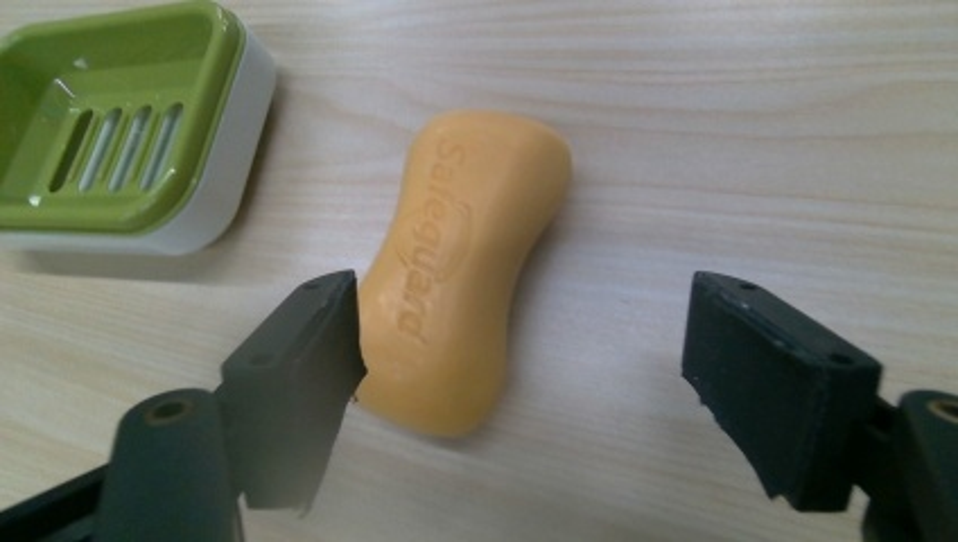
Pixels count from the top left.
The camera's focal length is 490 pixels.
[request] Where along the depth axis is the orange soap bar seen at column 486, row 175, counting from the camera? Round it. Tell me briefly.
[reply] I'd say 5 in.
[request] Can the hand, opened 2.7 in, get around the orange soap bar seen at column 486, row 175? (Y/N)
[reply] Y
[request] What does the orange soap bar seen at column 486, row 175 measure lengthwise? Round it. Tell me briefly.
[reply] Maybe 4 in.
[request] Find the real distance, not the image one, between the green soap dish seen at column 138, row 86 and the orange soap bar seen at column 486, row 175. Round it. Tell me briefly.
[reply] Best guess: 7 in.
